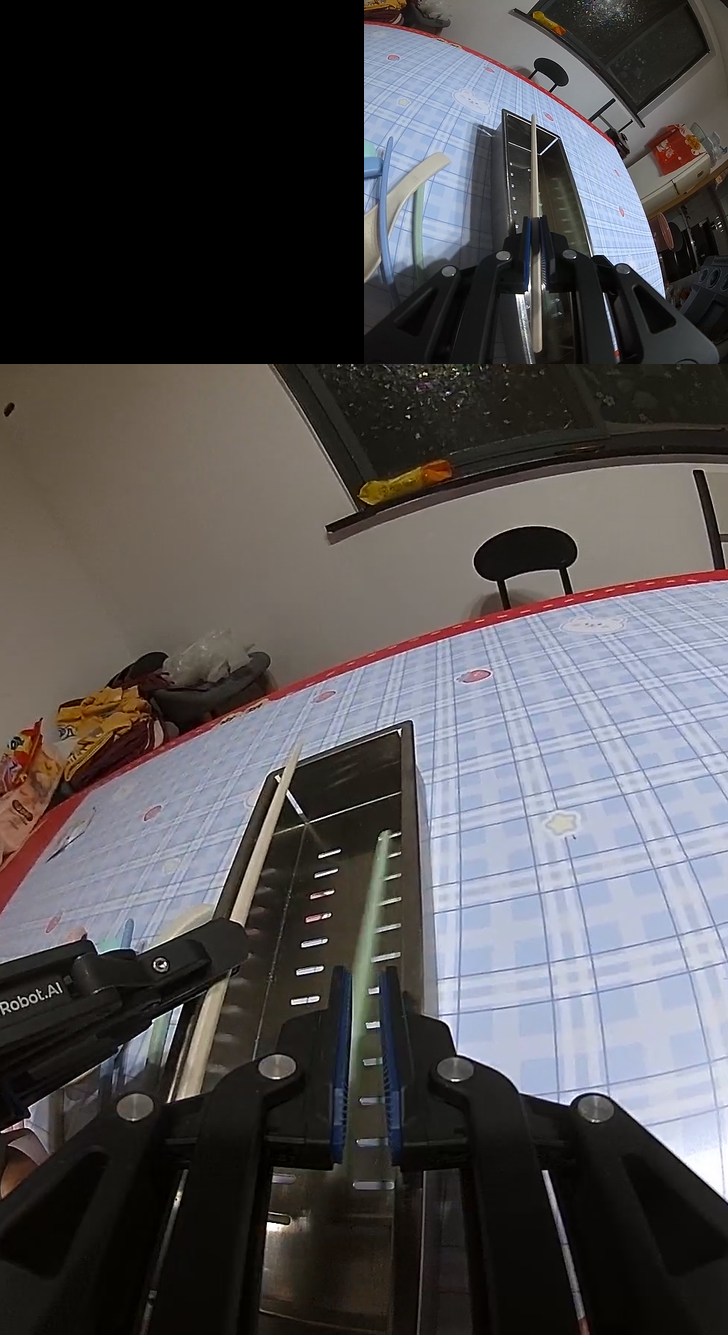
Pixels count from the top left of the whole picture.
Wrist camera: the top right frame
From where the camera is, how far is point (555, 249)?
8.6 centimetres

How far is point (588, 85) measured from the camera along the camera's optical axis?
3.862 ft

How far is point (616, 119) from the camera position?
1.47 m

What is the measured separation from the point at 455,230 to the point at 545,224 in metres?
0.07

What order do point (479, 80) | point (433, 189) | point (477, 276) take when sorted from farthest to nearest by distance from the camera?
point (479, 80)
point (433, 189)
point (477, 276)

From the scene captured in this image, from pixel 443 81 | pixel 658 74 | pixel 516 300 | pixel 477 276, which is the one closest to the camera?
pixel 477 276

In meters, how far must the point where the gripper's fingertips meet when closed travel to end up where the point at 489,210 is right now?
0.05

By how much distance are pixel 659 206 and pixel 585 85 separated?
60.09 inches

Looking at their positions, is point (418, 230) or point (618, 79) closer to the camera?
point (418, 230)

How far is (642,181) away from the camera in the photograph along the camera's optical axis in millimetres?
1657

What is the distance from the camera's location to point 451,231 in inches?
4.72

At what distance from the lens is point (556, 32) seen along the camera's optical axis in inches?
31.44

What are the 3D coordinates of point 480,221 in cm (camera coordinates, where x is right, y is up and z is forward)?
(-5.8, -3.5, 14.4)

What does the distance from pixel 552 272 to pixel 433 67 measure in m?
0.33

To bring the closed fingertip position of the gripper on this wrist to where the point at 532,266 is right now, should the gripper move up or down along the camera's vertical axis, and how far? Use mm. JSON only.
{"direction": "down", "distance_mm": 19}

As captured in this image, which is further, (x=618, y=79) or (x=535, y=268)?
(x=618, y=79)

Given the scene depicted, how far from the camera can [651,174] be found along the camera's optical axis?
158.2 cm

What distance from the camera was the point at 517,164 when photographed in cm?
21.5

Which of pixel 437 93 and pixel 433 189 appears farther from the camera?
pixel 437 93

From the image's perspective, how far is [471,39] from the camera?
74.2cm

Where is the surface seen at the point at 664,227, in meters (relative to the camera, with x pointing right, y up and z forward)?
(0.743, -0.282, 0.862)

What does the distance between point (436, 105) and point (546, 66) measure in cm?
93.7

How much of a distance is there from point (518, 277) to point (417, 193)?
10.5 centimetres

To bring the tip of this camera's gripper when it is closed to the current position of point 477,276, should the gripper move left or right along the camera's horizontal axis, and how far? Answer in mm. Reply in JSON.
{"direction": "left", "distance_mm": 19}

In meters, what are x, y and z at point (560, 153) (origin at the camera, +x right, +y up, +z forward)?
(0.020, 0.038, 0.229)

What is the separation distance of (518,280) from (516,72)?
0.50 meters

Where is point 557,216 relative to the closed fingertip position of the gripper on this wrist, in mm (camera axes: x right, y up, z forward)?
(23, -7, 72)
